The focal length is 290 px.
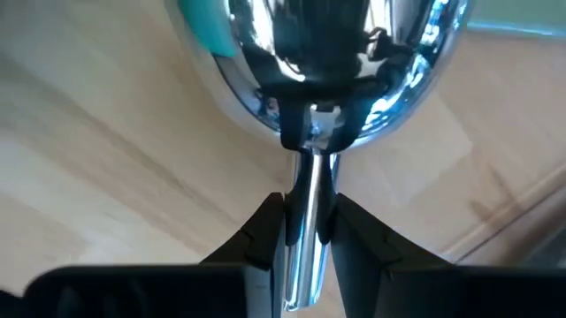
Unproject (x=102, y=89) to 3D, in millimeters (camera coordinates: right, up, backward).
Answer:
(-62, 24, -98)

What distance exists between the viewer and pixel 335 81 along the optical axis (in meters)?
0.063

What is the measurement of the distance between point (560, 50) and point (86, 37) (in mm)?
168

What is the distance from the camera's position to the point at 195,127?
0.347 feet

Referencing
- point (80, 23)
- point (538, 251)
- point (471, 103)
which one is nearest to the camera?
point (80, 23)

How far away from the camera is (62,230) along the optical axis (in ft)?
0.387

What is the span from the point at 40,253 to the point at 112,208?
0.040 meters

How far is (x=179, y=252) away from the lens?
0.127 m

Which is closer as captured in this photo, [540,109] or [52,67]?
[52,67]

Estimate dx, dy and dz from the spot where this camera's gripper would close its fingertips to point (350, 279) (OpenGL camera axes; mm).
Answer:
(9, -15, 30)

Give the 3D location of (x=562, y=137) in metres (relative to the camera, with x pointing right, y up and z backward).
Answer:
(0.120, 0.009, -0.121)

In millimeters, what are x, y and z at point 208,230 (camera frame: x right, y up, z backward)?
(-32, -31, -124)

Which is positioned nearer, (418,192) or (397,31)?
(397,31)

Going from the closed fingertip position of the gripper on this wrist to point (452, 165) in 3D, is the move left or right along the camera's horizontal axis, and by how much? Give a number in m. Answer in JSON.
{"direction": "right", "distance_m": 0.063}

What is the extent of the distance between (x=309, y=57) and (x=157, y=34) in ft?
0.194

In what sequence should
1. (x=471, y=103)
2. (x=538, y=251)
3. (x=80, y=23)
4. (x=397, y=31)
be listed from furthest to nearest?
1. (x=538, y=251)
2. (x=471, y=103)
3. (x=80, y=23)
4. (x=397, y=31)

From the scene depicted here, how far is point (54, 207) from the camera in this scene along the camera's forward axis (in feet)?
0.373

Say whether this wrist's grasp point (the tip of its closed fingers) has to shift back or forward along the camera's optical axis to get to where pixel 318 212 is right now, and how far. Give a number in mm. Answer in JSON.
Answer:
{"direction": "back", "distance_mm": 24}

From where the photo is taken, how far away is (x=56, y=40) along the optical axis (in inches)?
3.58

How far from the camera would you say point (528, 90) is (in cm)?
11.2

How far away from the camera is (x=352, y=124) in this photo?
2.70 inches

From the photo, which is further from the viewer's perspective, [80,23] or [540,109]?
[540,109]

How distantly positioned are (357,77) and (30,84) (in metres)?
0.106

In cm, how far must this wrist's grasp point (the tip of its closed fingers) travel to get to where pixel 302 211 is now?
2.4

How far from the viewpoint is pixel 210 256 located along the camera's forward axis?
0.062m

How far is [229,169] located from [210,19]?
6.2cm

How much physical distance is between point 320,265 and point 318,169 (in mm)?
35
